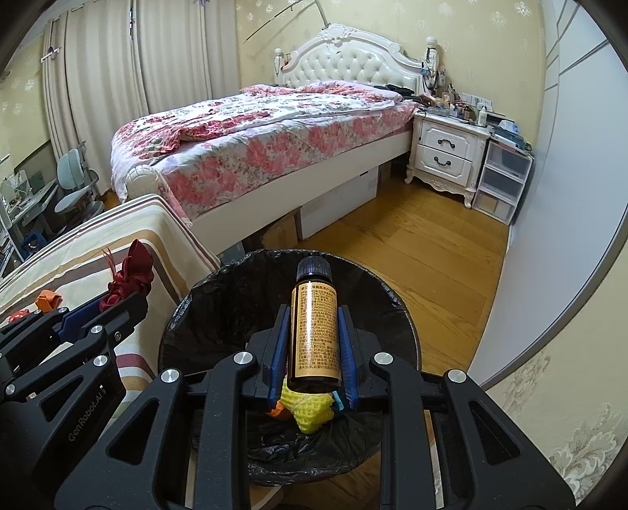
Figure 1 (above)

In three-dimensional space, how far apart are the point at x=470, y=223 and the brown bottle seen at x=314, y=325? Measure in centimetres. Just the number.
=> 157.2
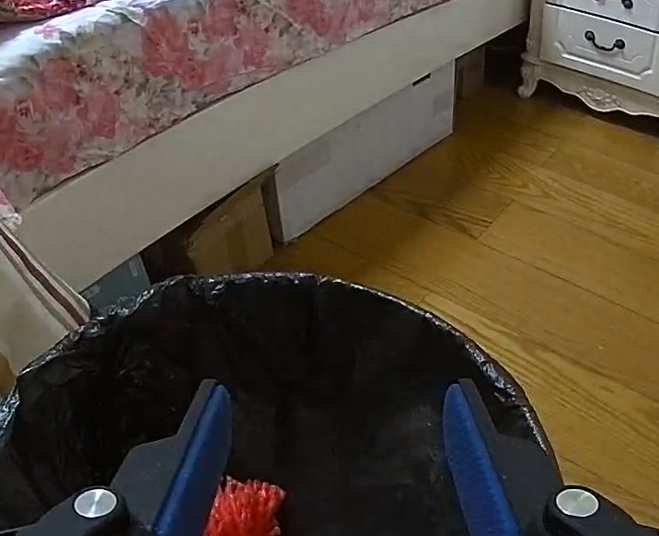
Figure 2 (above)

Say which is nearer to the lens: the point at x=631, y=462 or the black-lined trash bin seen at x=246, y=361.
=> black-lined trash bin seen at x=246, y=361
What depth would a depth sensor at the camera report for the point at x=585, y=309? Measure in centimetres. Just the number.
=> 102.9
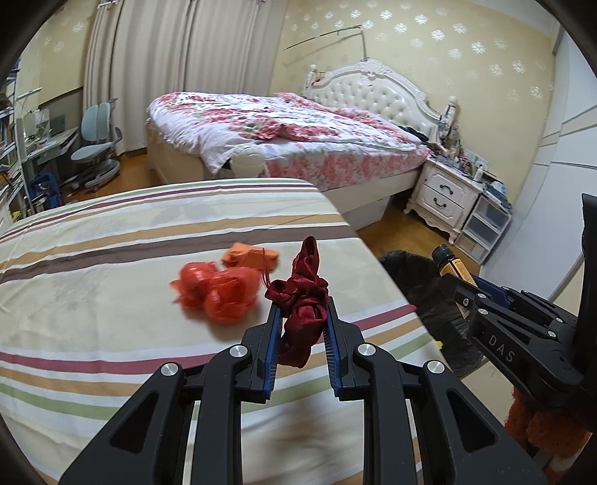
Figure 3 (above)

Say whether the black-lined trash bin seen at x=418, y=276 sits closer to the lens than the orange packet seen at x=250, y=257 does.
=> no
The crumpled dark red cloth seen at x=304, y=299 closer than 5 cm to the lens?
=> no
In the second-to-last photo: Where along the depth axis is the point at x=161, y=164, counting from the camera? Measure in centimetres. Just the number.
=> 82.3
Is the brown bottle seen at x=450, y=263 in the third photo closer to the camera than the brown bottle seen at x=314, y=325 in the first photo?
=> no
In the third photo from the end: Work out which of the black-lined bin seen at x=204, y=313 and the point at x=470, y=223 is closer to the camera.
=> black-lined bin seen at x=204, y=313
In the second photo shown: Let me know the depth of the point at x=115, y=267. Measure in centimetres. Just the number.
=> 84.1
